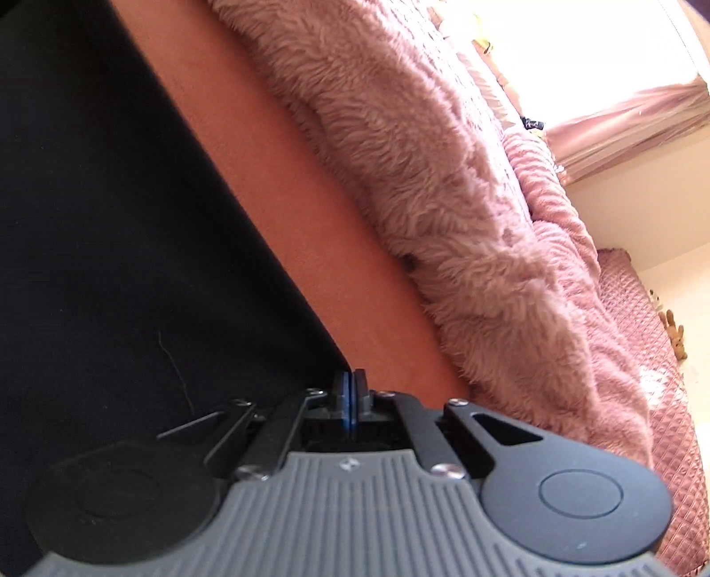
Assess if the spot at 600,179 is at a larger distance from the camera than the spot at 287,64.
Yep
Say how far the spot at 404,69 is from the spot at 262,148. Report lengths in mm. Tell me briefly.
About 109 mm apart.
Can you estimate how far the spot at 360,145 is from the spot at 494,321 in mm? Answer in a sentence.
They're about 157 mm apart.
